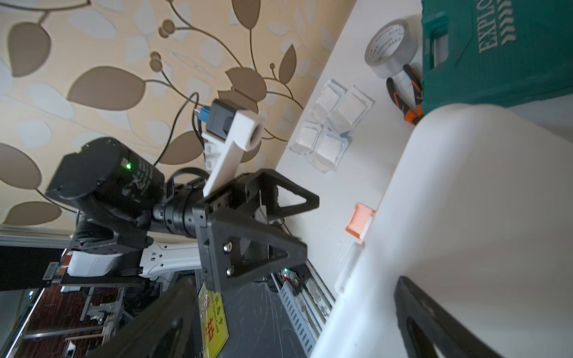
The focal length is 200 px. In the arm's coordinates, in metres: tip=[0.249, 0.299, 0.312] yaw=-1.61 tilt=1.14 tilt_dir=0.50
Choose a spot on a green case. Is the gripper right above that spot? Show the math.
Green case: pixel (508, 63)
Spot straight below the gripper: (455, 282)
Offset right in the picture ≈ 0.132 m
Offset up in the picture ≈ 0.236 m
Picture right, in the arm's axes = (cos(yaw), sin(yaw)) = (cos(-1.61), sin(-1.61)) = (-0.039, -0.999)
Picture up, in the arm's axes = (-sin(yaw), cos(yaw)) = (0.999, -0.039)
Move = offset right × picture right + offset up × picture up = 0.132 × (-0.039, -0.999) + 0.236 × (0.999, -0.039) = (0.231, -0.141) m
Target = tip + move = (0.249, 0.299) + (0.231, -0.141) = (0.480, 0.158) m
Distance to move = √(0.231² + (-0.141)²) = 0.271 m
Lined up (within 0.02 m)? 0.271 ≥ 0.02, so no
